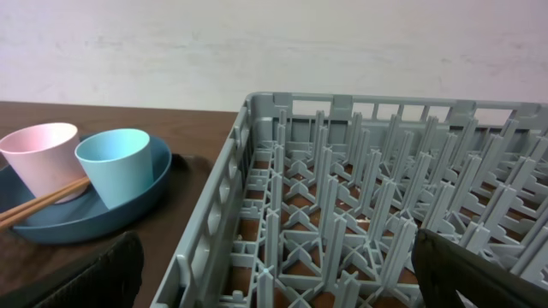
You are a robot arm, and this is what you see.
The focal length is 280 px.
- Please report the distance between the lens and pixel (94, 255). Answer in cm. Answer in a sentence.
- It's about 7.3 centimetres away.
- how far pixel (378, 277) from pixel (43, 184)
Answer in cm. Answer in a sentence.
- I'd say 37.4 centimetres.
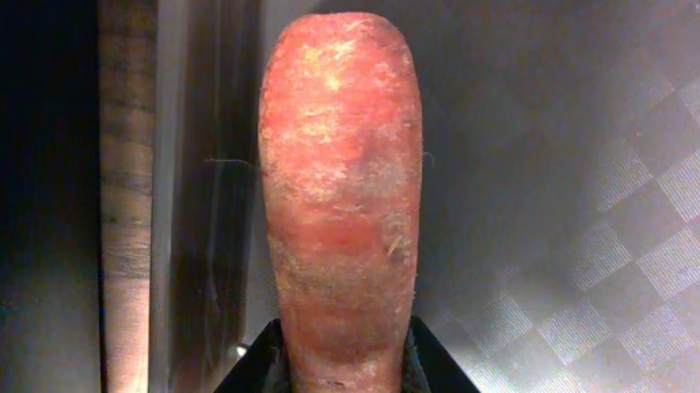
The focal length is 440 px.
- Please report the distance between the lens and pixel (315, 259). Answer in cm. Answer in a sentence.
- It's about 7.2 centimetres away.
- how far pixel (516, 0) from pixel (358, 35)
Answer in cm. Answer in a sentence.
- I'd say 3.5 centimetres.
